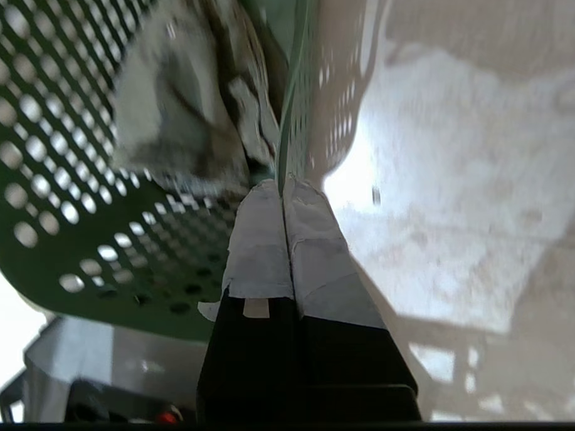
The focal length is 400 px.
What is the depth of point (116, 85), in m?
0.491
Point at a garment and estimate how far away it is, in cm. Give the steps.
Pixel: (197, 123)
Edge pixels: (119, 79), (269, 92)
Size in pixels = √((269 - 119)² + (92 - 79)²) = 151 px
Physical size ≈ 18.0 cm
Depth = focal length · physical size / size in pixels = 400 · 18.0 / 151 = 47.7 cm
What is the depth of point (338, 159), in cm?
56.2
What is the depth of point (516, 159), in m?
0.503
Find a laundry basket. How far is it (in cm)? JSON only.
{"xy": [108, 247], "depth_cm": 45.9}
